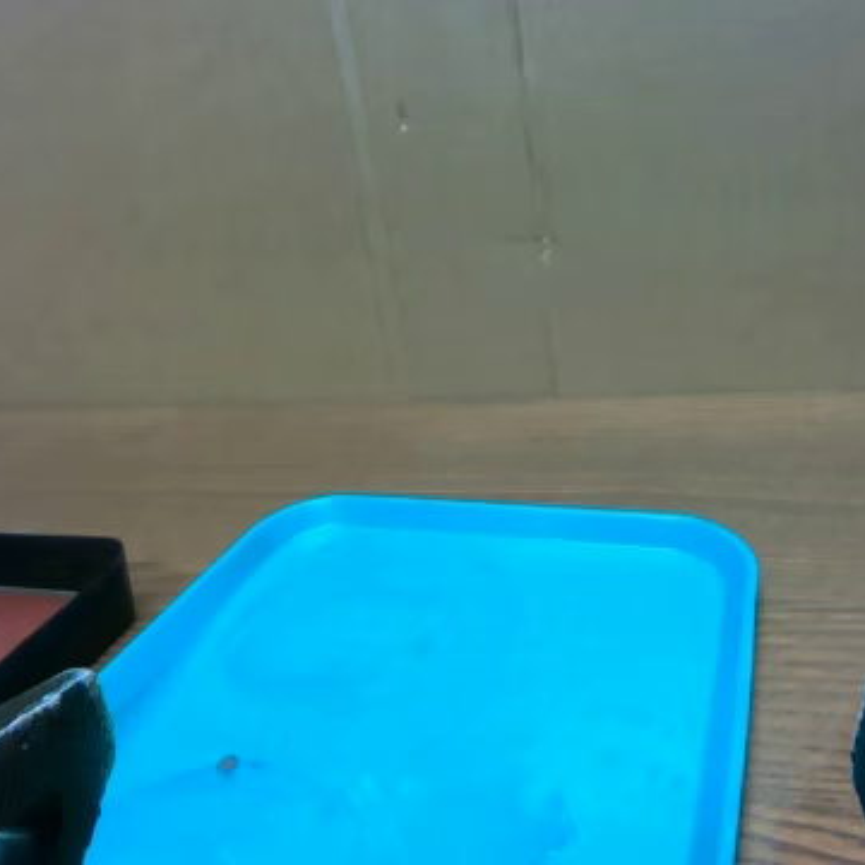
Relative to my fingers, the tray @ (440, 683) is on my left.
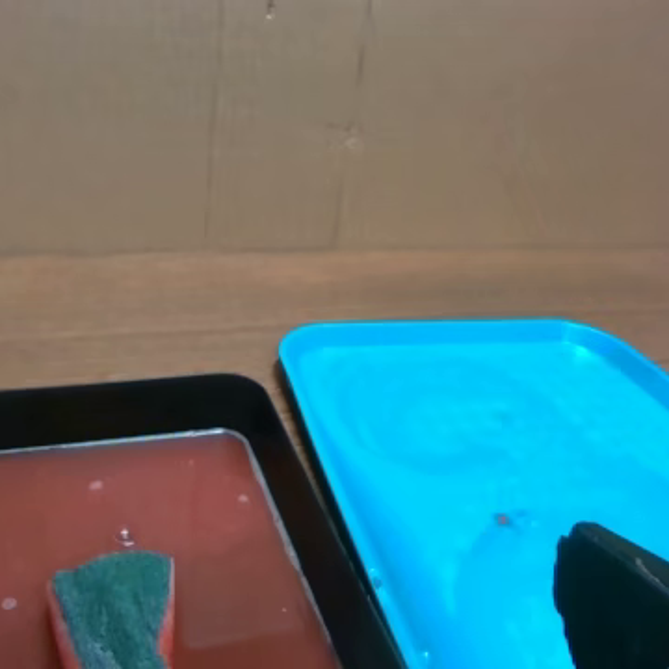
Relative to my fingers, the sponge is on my left.
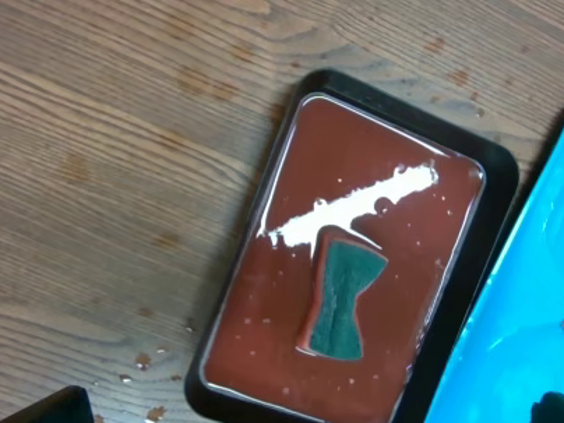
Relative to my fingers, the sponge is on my right.
